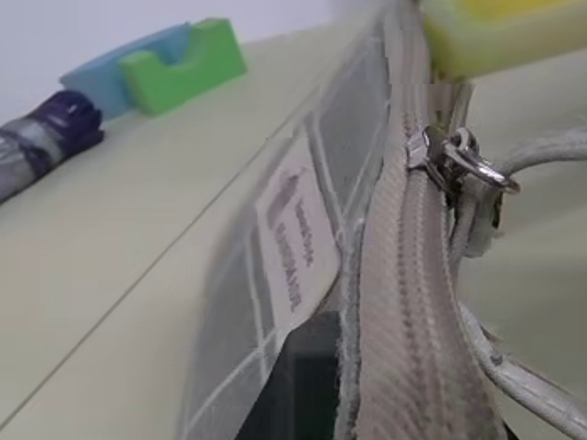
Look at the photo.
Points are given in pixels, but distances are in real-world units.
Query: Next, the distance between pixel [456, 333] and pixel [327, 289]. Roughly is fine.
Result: Around 0.06 m
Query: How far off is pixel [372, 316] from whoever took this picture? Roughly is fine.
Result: Around 0.06 m
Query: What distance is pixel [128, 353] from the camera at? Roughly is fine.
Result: Around 0.26 m
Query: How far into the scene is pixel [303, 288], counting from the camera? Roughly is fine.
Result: Around 0.12 m
